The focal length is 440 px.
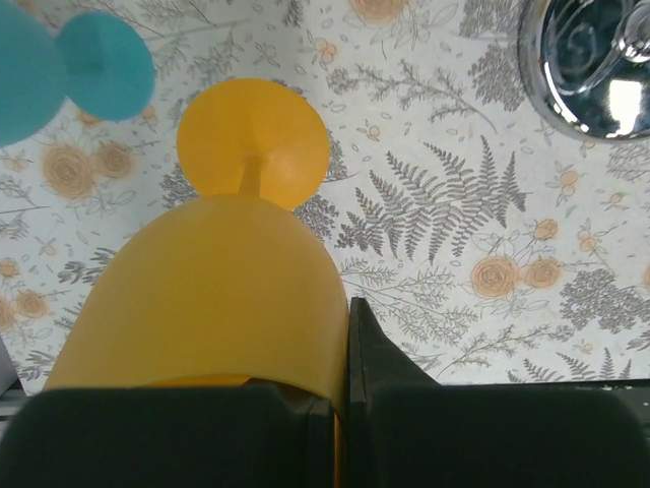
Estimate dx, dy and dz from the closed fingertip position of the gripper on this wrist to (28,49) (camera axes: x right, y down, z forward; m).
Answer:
(-0.150, -0.114, 0.070)

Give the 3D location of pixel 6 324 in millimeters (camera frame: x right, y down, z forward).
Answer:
(-304, 77, 433)

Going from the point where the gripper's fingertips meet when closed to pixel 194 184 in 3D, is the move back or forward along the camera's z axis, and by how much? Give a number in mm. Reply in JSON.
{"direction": "forward", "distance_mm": 69}

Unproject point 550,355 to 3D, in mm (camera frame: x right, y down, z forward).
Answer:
(209, 103, 387)

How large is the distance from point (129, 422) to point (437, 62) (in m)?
0.33

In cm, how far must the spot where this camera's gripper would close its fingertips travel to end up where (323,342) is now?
5.2

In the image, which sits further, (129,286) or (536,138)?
(536,138)

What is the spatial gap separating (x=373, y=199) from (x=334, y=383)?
280 millimetres

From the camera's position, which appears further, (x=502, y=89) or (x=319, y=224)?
(x=319, y=224)

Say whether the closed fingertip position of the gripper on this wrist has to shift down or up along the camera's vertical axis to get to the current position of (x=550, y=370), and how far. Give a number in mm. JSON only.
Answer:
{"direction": "down", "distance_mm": 98}

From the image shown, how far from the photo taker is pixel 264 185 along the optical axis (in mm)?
218

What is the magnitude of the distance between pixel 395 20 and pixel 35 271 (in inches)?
14.76

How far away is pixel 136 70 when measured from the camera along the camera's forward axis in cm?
33.3

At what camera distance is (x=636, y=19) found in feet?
0.87

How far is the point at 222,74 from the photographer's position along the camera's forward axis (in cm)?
32.9

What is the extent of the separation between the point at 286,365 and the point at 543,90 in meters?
0.29

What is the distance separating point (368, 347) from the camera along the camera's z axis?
0.317ft

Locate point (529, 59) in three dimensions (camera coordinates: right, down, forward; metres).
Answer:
(0.141, -0.127, 0.291)

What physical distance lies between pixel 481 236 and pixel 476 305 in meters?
0.07

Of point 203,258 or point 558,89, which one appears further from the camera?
point 558,89

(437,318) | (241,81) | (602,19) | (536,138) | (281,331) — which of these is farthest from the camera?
(437,318)

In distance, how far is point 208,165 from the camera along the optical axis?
0.21m

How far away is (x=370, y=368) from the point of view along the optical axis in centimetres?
8.5

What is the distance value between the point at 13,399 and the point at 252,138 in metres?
0.45

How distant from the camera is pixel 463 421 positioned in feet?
0.10

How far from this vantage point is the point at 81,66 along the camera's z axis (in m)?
0.33

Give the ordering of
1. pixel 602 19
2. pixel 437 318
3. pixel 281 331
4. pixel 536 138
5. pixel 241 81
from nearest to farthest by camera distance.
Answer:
pixel 281 331, pixel 241 81, pixel 602 19, pixel 536 138, pixel 437 318
